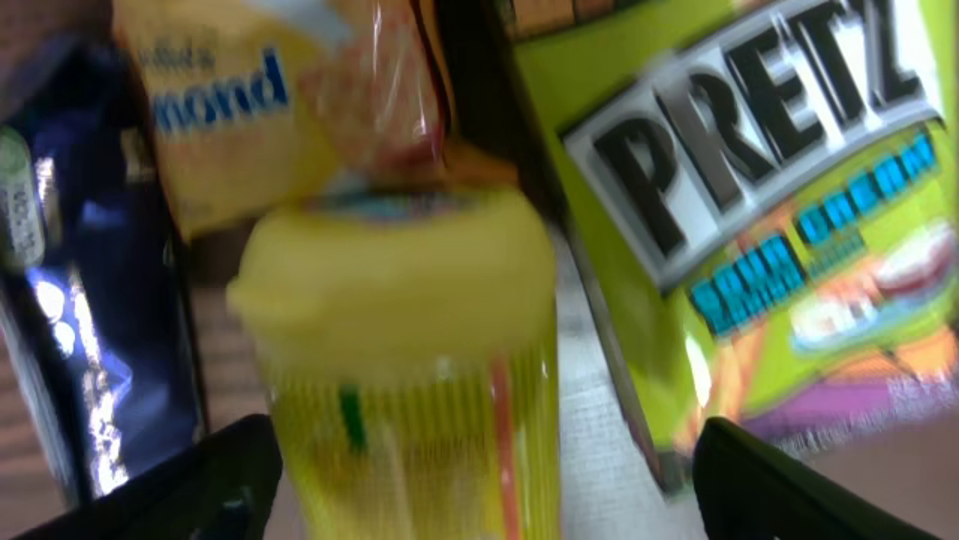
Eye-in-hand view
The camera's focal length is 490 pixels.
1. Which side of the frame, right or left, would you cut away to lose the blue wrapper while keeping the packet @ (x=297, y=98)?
left
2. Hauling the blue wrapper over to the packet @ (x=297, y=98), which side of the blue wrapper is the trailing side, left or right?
left
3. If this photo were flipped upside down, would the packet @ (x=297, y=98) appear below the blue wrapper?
yes
